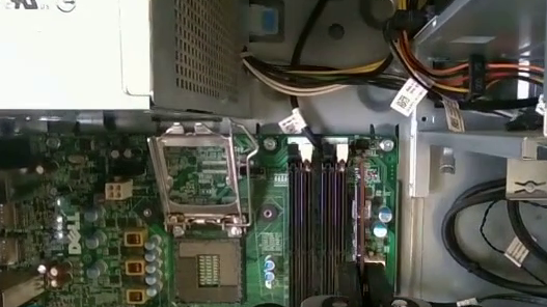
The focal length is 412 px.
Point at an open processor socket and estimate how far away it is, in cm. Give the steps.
Position in the image: (202, 267)
Edges: (176, 270), (241, 270)
Span in the image = 241 - 176 = 65 px
True span: about 4.1 cm
Depth = focal length * true span / span in the image = 412 * 4.1 / 65 = 26.0 cm
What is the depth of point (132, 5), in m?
0.106
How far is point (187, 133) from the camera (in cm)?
22.6
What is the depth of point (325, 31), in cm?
25.7
